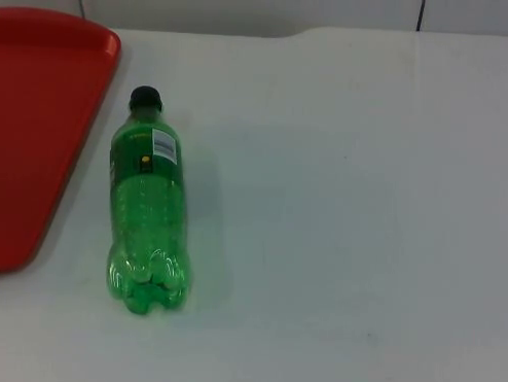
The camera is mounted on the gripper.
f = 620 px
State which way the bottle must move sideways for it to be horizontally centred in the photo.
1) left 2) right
2) right
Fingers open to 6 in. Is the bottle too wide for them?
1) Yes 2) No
2) No
